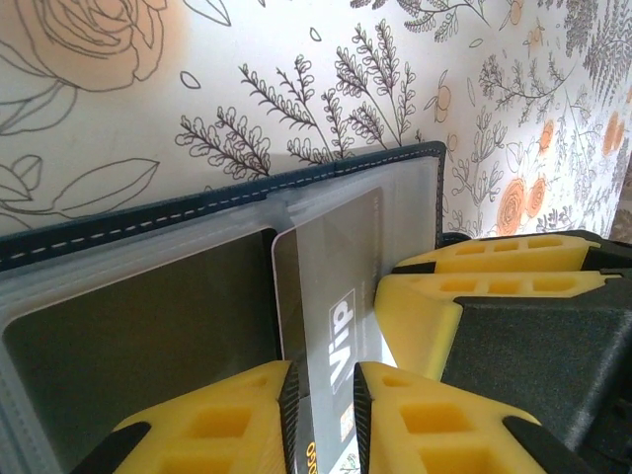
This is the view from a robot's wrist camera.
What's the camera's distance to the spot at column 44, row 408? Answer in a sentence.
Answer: From the viewpoint of this photo, the spot at column 44, row 408 is 7.0 centimeters away.
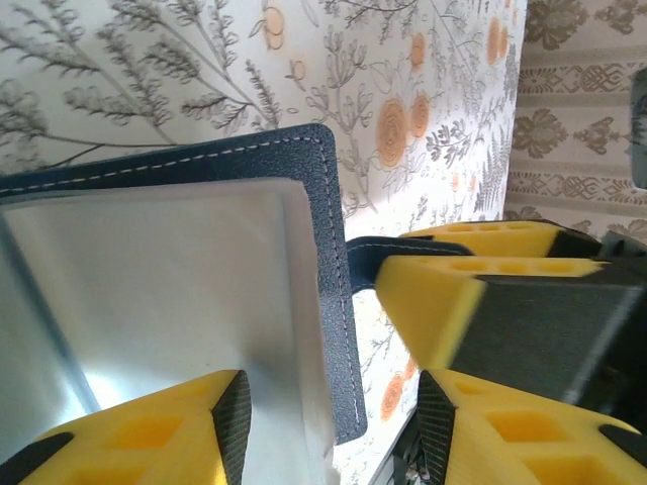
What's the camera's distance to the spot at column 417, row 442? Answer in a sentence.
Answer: From the viewpoint of this photo, the spot at column 417, row 442 is 36.2 centimeters away.
